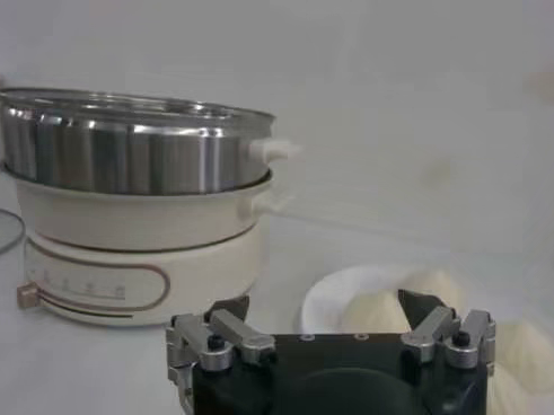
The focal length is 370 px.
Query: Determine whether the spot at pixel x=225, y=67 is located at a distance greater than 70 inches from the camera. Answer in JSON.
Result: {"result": false}
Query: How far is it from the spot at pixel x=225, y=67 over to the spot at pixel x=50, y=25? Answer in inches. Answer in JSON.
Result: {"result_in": 16.4}
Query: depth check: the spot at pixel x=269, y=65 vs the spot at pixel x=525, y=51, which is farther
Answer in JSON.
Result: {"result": "spot at pixel x=269, y=65"}
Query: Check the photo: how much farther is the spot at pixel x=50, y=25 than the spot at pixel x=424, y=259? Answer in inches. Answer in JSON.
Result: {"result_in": 7.6}
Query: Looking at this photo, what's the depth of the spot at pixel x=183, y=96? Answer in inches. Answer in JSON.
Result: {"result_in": 32.5}
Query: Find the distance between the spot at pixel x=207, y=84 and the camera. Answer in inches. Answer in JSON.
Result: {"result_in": 31.8}
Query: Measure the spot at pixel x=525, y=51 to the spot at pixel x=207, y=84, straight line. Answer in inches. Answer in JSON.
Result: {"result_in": 23.8}
